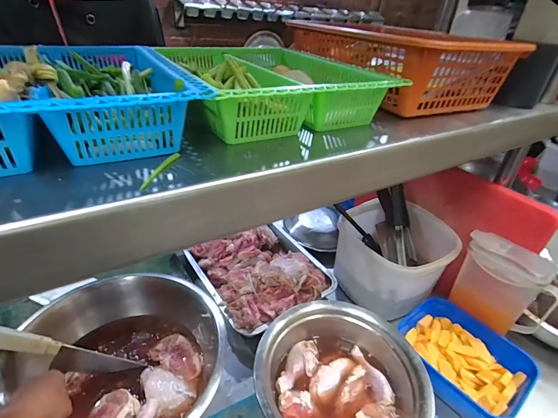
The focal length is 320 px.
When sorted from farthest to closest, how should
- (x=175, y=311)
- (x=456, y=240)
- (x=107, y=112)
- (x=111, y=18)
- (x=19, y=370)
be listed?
(x=111, y=18) → (x=456, y=240) → (x=175, y=311) → (x=19, y=370) → (x=107, y=112)

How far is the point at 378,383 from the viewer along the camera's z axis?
51.0 cm

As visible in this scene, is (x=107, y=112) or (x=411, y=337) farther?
(x=411, y=337)

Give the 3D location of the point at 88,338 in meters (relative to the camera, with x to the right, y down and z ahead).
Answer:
(-0.329, 0.224, 0.551)

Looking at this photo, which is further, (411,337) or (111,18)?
(111,18)

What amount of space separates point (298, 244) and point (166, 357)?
0.412 m

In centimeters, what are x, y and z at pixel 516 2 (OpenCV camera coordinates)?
(38.7, -33.6, 51.9)

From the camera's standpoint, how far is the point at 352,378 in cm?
51.7

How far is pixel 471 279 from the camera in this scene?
613mm

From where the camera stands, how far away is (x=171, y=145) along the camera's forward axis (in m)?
0.253

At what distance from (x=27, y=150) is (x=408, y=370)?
551 mm

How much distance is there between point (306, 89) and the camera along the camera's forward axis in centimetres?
27.5

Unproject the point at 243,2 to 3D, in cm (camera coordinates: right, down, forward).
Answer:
(-21.3, -123.1, 190.2)

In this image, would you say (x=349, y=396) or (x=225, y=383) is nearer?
(x=349, y=396)

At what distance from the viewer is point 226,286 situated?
689 millimetres

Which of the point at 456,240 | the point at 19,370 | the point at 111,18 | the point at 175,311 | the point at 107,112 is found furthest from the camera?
the point at 111,18

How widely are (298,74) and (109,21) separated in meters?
0.570

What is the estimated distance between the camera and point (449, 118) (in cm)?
43.6

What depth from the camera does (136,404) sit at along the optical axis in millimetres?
474

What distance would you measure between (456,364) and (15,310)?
0.858 meters

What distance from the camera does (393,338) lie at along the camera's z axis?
0.532 meters

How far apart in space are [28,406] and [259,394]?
26.2cm

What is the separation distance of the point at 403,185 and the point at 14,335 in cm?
78.5
